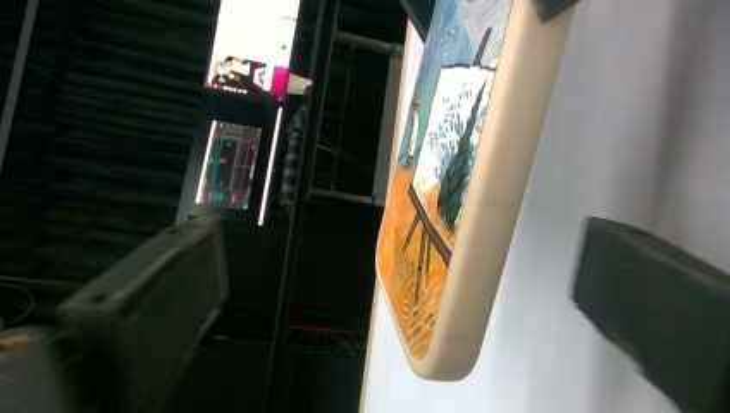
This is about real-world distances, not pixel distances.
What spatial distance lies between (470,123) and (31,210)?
109.03 inches

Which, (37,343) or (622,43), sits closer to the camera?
(37,343)

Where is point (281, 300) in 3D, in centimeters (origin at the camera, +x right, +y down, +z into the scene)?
(-27.2, 30.3, 121.1)

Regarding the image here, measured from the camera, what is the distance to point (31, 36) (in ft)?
7.062

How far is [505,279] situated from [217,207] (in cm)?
172.7

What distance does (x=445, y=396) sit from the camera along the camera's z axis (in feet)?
0.884

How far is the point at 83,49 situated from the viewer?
2.183 meters

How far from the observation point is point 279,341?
3.961 ft

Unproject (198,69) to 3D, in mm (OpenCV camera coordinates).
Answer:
(-1019, -841, 2277)

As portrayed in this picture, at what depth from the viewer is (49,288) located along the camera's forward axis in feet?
6.811

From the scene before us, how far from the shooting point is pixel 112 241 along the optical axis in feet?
7.029

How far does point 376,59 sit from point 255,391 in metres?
1.858

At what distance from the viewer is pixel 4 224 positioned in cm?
207.0

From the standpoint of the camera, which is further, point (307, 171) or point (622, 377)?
point (307, 171)

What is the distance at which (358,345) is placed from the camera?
1773 mm

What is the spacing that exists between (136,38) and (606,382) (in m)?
2.772

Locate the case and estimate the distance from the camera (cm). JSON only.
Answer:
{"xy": [448, 188], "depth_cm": 9.1}

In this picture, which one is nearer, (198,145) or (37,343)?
(37,343)
